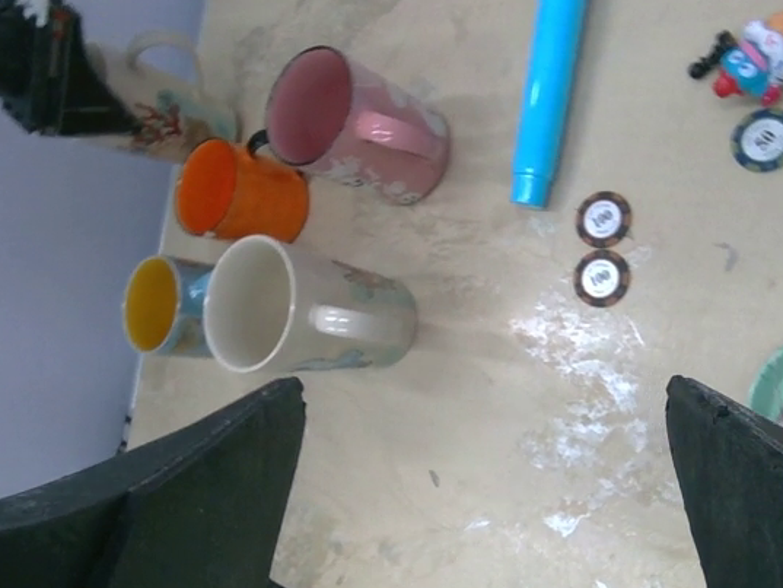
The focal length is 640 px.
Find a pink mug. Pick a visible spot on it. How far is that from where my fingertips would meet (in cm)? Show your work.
Where the fingertips would meet: pixel (478, 427), depth: about 14.8 cm
Pink mug: pixel (353, 132), depth: about 42.2 cm
Forward = object depth - fingertip depth = 42.2 - 14.8 = 27.4 cm
Right of the fingertips: about -8.7 cm
Down from the fingertips: about -14.8 cm
Distance = sqrt(forward^2 + right^2 + down^2) = sqrt(27.4^2 + (-8.7)^2 + (-14.8)^2) = 32.3 cm
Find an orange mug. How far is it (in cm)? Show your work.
Position in the image: (241, 196)
Edges: (175, 186), (308, 192)
Size in the image = sqrt((308 - 175)^2 + (192 - 186)^2) = 133 px
Real size: about 11.8 cm
Depth = focal length * real size / size in the image = 640 * 11.8 / 133 = 56.8 cm
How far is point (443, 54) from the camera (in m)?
0.534
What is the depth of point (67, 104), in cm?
50.1
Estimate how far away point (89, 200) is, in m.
0.714
